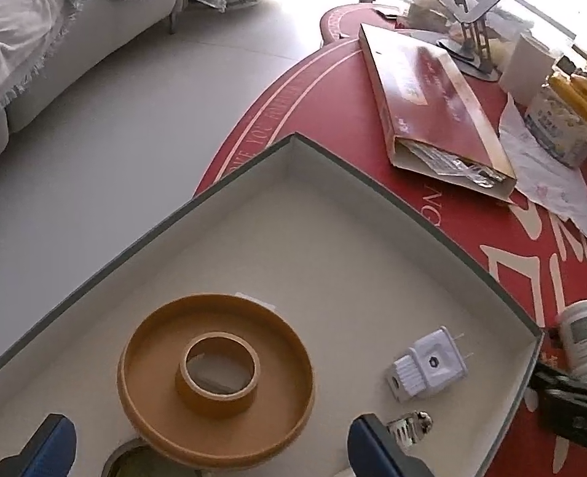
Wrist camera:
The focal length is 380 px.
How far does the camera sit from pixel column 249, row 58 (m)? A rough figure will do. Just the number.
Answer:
1.27
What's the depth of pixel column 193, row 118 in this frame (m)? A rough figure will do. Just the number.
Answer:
1.01
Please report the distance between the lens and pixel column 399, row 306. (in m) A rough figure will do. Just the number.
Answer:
0.22
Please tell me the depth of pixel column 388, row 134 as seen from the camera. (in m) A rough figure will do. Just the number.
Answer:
0.31
